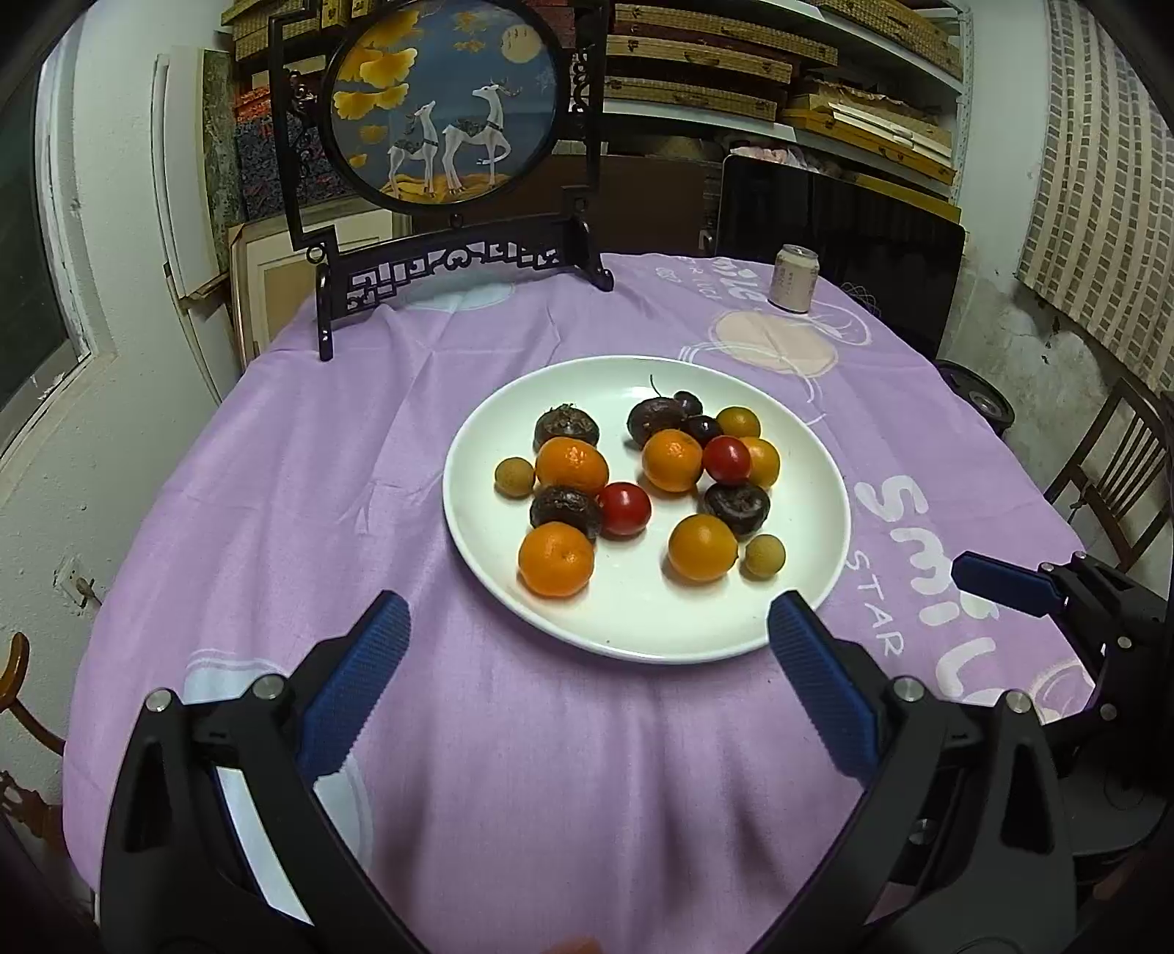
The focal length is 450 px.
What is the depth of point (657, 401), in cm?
30.4
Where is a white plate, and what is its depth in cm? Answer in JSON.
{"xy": [629, 614], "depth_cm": 22.6}
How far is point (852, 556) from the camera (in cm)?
26.5
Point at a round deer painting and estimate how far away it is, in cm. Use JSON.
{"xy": [446, 91], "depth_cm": 36.1}
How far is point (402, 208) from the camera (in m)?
0.435
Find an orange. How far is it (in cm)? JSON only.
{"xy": [556, 558], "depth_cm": 21.8}
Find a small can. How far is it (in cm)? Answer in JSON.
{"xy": [797, 266], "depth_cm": 52.7}
